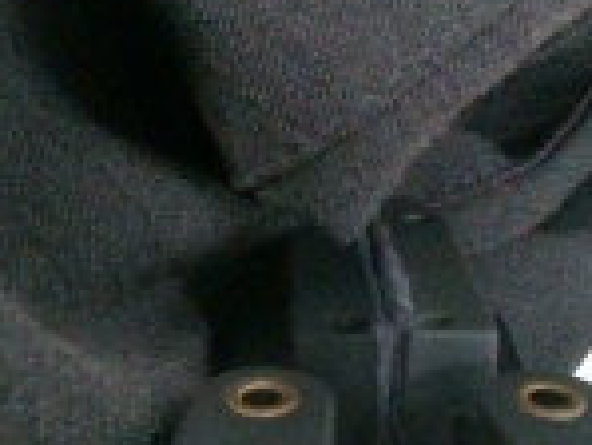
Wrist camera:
Prompt: Give an estimate of the distance between the cloth seen at x=351, y=152 and the surface at x=359, y=399. (in inches) No need to be exact. Digits only.
Response: 1

Prompt: Work out how far the surface at x=375, y=276 is from the camera's viewpoint. (in inches) No need to be exact. Digits only.
Response: 4

Prompt: How far off is the cloth seen at x=351, y=152 from whoever took this picture? (in inches) No need to be exact. Digits only.
Response: 4

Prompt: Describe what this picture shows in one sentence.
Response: A slightly blurry close-up of folded dark grey fabric, with dark gripper parts that have brass-coloured ringed holes along the bottom edge.

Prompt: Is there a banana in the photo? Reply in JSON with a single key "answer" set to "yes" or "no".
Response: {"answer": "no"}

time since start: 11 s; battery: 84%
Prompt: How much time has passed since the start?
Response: 11 seconds

Prompt: From where the camera sits, does the surface at x=224, y=423 lie nearer than the surface at x=200, y=5?
Response: Yes

